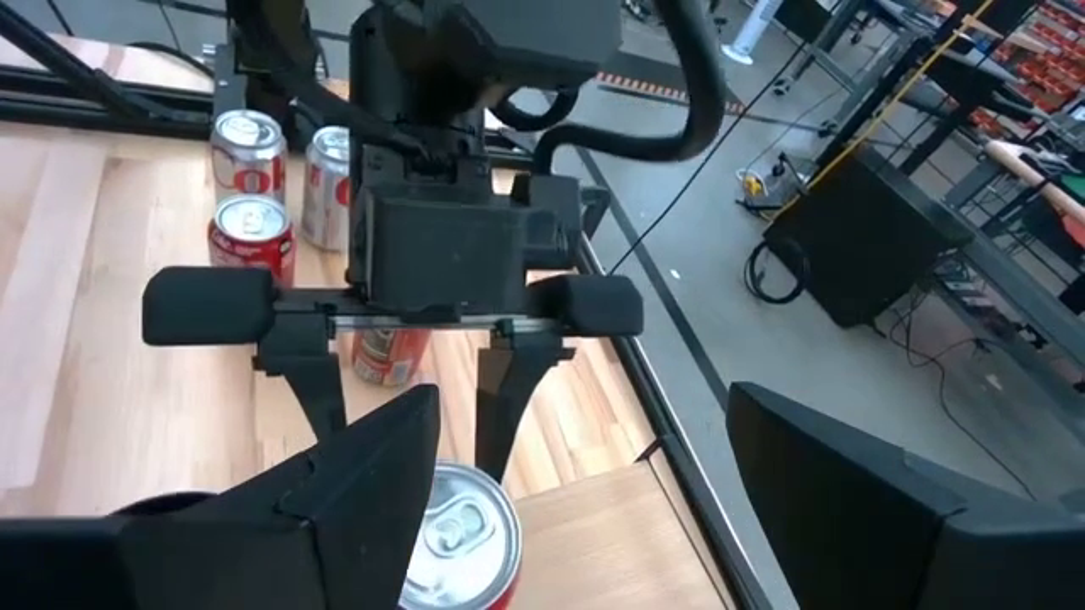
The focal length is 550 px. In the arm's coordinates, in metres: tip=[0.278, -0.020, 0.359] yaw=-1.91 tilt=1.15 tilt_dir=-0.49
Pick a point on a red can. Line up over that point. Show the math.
Red can: at (385, 353)
Going straight down, the gripper lands at: (465, 577)
Gap right in the image: about -0.047 m
Gap up in the image: about 0.243 m
Image right, in the arm's axes = (cos(yaw), sin(yaw)) = (cos(-1.91), sin(-1.91)) = (-0.333, -0.943)
Image up, in the arm's axes = (-sin(yaw), cos(yaw)) = (0.943, -0.333)
Move = gap right * image right + gap up * image up = -0.047 * (-0.333, -0.943) + 0.243 * (0.943, -0.333) = (0.245, -0.037) m
Target = tip + move = (0.278, -0.020) + (0.245, -0.037) = (0.523, -0.057) m
Length of the move = sqrt(0.245^2 + (-0.037)^2) = 0.248 m
Lined up already (within 0.02 m)? 0.248 >= 0.02, so no
